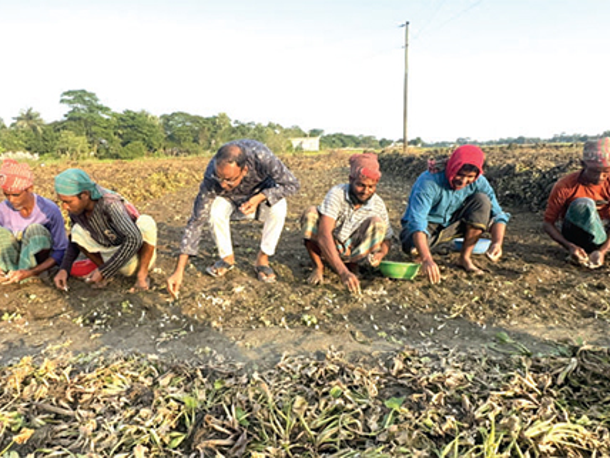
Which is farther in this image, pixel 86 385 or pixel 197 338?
pixel 197 338

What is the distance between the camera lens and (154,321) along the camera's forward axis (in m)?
2.99

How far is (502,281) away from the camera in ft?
12.2

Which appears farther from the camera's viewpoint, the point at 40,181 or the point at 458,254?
the point at 40,181

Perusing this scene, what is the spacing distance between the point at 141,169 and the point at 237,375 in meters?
17.3

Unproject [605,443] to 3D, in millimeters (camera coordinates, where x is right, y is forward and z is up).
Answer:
(1115, 1768, -802)

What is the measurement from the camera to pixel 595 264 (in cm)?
382

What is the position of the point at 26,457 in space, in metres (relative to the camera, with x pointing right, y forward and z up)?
(-1.07, 1.59, -0.88)

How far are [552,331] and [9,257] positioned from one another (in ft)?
13.2

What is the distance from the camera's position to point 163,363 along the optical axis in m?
2.31

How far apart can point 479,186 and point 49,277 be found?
3.80 meters

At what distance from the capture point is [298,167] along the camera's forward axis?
23467 millimetres

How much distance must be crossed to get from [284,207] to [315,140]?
216 ft

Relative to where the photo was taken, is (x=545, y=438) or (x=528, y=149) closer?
(x=545, y=438)

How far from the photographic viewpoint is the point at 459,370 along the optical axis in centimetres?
218

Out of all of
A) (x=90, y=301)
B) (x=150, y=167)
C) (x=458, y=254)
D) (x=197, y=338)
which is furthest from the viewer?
(x=150, y=167)

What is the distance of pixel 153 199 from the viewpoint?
9.82 meters

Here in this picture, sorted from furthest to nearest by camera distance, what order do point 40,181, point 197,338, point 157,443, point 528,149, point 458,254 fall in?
point 528,149, point 40,181, point 458,254, point 197,338, point 157,443

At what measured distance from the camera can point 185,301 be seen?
10.7 ft

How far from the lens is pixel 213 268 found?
12.6ft

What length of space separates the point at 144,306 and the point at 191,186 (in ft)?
34.5

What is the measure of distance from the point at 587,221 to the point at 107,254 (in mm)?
3985

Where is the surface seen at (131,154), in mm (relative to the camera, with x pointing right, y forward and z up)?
(-15222, 37267, 6509)
